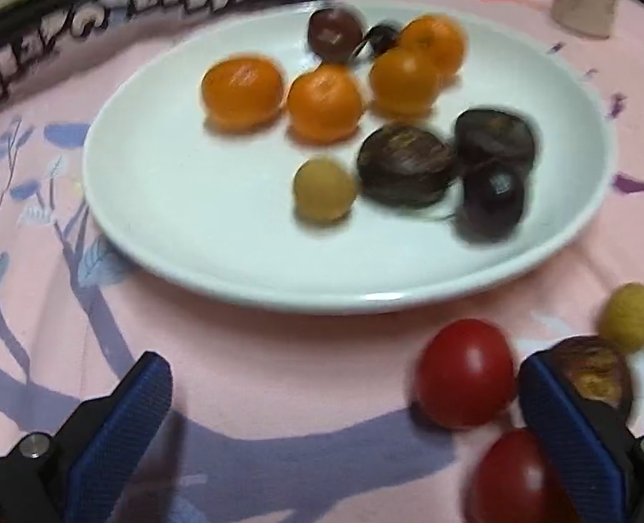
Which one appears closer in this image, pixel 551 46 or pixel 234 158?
pixel 234 158

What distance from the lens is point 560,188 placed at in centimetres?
16.3

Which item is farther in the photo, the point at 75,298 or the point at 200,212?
the point at 200,212

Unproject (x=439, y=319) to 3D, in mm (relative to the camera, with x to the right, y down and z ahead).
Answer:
(41, 21, 151)

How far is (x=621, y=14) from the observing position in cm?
35.5

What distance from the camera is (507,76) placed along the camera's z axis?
231mm

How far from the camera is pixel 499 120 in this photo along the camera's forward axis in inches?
6.83

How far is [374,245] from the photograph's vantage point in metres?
0.17

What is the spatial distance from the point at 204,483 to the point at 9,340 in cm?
11.0

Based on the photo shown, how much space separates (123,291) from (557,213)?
0.17m

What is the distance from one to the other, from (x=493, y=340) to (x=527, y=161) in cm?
9.0

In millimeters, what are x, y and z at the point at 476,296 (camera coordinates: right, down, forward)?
(57, 14, 155)

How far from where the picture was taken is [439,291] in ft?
0.38

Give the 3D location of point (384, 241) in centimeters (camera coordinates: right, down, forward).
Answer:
(2.4, -0.7, 16.7)

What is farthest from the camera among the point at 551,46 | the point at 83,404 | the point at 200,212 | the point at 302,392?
the point at 551,46

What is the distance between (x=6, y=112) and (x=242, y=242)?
0.28m

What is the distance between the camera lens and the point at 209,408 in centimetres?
13.5

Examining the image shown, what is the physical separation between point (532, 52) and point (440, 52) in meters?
0.06

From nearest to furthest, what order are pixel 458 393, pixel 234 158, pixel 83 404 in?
pixel 83 404
pixel 458 393
pixel 234 158

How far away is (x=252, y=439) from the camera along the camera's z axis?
12.8 cm

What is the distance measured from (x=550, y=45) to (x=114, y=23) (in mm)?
367

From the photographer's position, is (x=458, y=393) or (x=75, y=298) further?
(x=75, y=298)

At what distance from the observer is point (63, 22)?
0.28 m
